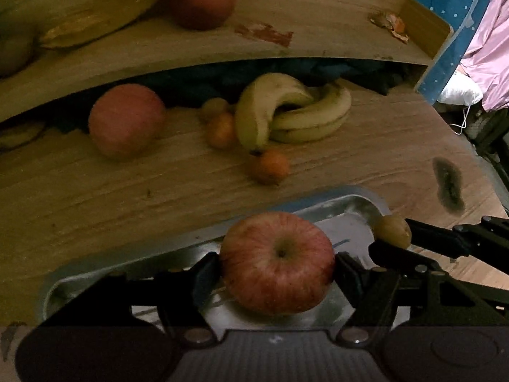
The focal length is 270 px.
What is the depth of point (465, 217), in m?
0.278
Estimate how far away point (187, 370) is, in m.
0.046
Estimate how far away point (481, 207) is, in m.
0.296
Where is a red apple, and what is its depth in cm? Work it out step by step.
Location: (277, 259)
Edge pixels: (221, 263), (334, 263)
Span in pixels = 334 − 221 = 113 px
Real span ≈ 6.1 cm
Distance = focal length × real span / span in pixels = 270 × 6.1 / 113 = 14.6 cm
